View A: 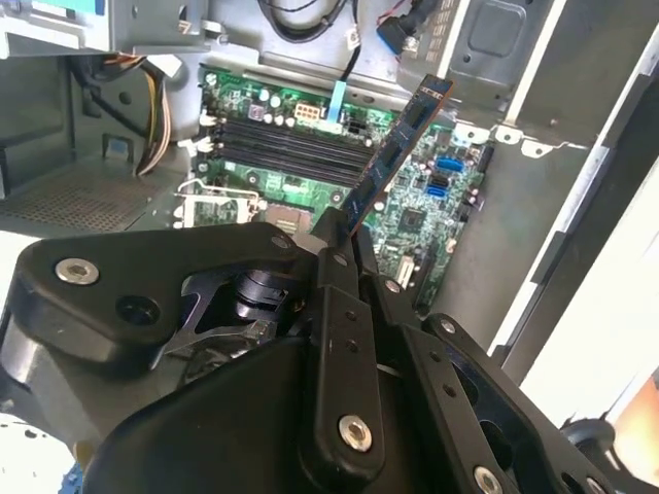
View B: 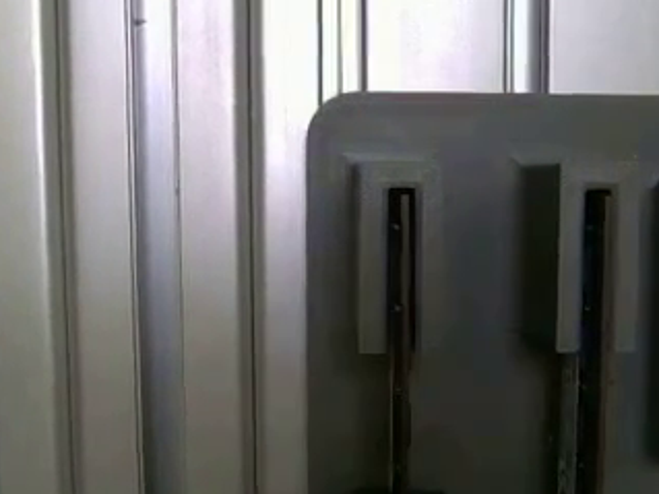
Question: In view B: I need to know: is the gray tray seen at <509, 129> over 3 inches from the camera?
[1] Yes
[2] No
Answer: 1

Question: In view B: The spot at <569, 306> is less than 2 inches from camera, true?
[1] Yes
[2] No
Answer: 2

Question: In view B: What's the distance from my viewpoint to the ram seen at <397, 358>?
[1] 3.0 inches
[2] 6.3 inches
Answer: 2

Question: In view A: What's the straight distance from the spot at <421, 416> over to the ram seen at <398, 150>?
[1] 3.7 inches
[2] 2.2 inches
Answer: 1

